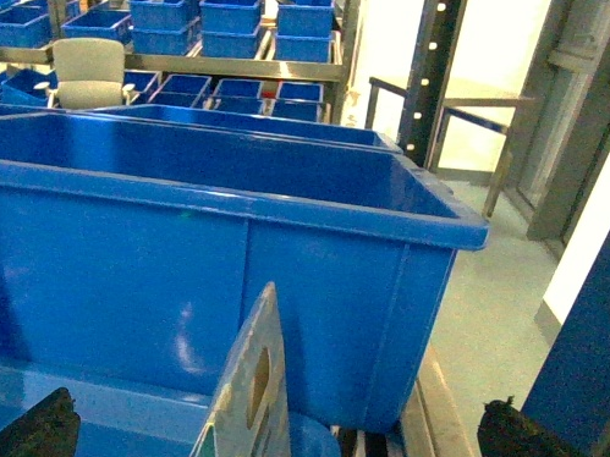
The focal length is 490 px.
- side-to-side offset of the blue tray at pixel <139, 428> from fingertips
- Around 83 millimetres to the left.
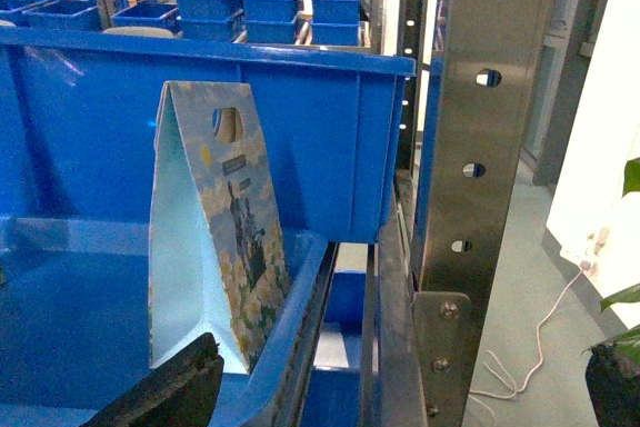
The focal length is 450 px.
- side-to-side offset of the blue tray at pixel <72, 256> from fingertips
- Around 278 millimetres to the left.
